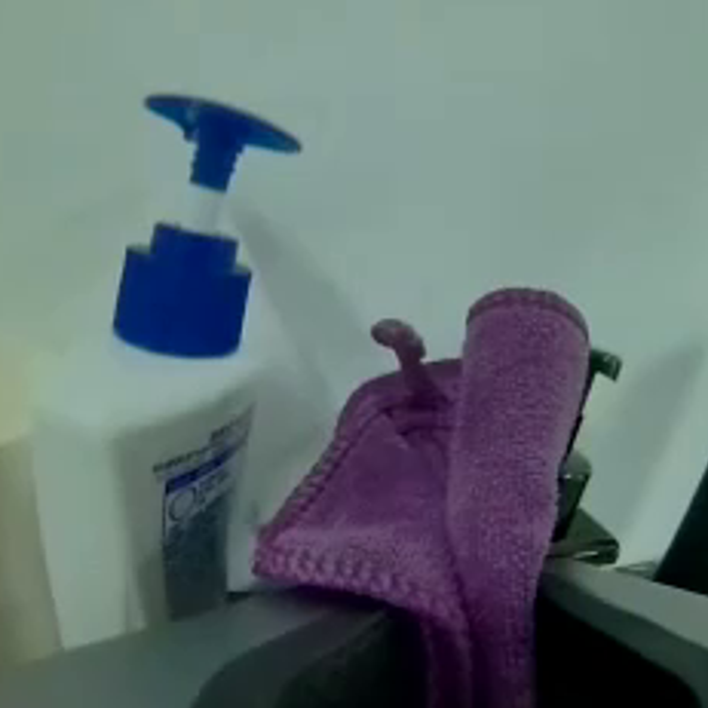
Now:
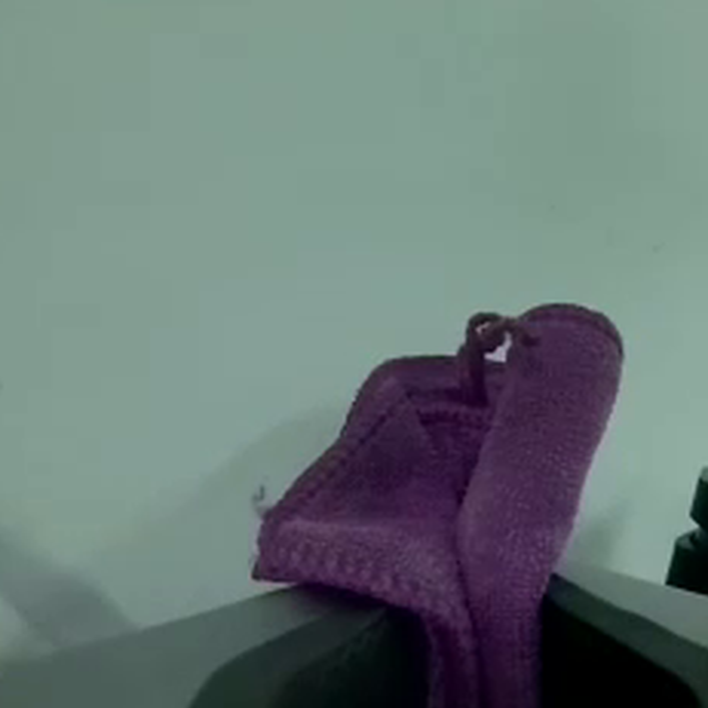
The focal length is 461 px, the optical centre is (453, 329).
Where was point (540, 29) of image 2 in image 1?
out of view
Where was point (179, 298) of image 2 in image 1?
[464, 94]
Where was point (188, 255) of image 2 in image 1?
[474, 66]
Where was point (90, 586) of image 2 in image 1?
[345, 302]
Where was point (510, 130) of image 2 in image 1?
[675, 41]
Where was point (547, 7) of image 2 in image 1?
out of view
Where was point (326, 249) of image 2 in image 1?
[557, 89]
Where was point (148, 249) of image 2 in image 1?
[449, 54]
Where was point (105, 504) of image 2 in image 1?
[378, 234]
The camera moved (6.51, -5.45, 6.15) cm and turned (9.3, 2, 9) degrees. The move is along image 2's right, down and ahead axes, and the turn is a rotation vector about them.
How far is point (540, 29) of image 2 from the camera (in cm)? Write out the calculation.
Match in image 1: out of view, so can't triangulate
Depth by eye ≈ 18.0 cm
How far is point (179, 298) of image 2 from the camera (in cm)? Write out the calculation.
Match in image 1: (464, 94)
Lens distortion: too large to triangulate
Depth by eye ≈ 12.2 cm
